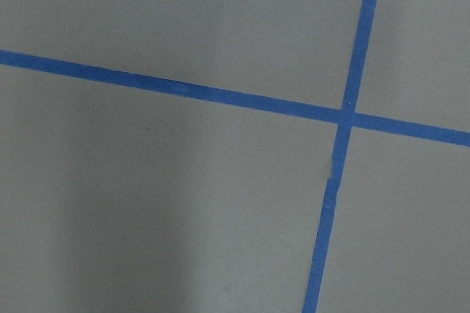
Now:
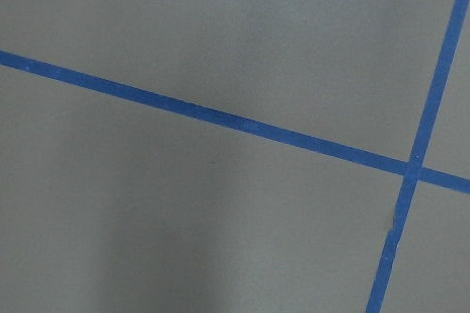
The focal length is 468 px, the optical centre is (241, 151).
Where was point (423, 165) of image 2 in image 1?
[356, 111]
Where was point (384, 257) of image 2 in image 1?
[325, 205]
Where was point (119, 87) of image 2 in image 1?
[42, 61]
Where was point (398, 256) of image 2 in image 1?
[339, 203]
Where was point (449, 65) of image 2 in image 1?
[373, 8]
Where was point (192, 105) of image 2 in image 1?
[120, 72]
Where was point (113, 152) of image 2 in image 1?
[45, 128]
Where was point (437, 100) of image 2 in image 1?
[364, 45]
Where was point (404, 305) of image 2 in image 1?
[349, 249]
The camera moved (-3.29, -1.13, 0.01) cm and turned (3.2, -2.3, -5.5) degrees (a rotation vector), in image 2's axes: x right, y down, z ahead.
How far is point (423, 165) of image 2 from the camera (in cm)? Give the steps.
Match in image 1: (356, 111)
Lens distortion: small
With the camera's turn undone = (356, 111) rotated by (-3.2, 2.3, 5.5) degrees = (378, 149)
Parallax in x = 378 - 423 = -45 px
Pixels from centre = 378 - 241 = 137 px
Depth = (focal length · move right - pixels from centre · move ahead) / parallax = (468 · (-3.29) - 137 · 0.01) / (-45) = (-1539.72 - 1.37) / (-45) = -1541.09 / (-45) = 34.2 cm
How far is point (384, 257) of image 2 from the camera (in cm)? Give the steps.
Match in image 1: (325, 205)
Lens distortion: small
With the camera's turn undone = (325, 205) rotated by (-3.2, 2.3, 5.5) degrees = (338, 241)
Parallax in x = 338 - 384 = -46 px
Pixels from centre = 338 - 241 = 97 px
Depth = (focal length · move right - pixels from centre · move ahead) / parallax = (468 · (-3.29) - 97 · 0.01) / (-46) = (-1539.72 - 0.97) / (-46) = -1540.69 / (-46) = 33.5 cm
